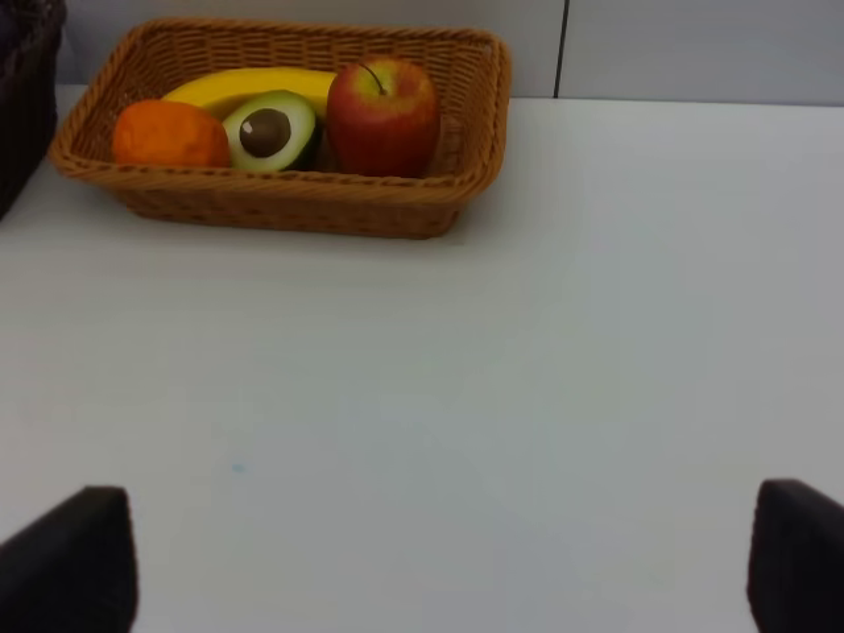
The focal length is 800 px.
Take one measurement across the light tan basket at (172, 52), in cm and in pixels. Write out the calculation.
True size ~ 29.6 cm
Edges: (67, 118), (503, 136)
Size in pixels = sqrt((503 - 67)**2 + (136 - 118)**2) = 436 px
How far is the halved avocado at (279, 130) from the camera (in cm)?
57.9
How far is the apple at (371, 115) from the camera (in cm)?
55.7
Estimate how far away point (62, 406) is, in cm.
46.9
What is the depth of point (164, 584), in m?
0.399
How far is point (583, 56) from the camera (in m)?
0.676
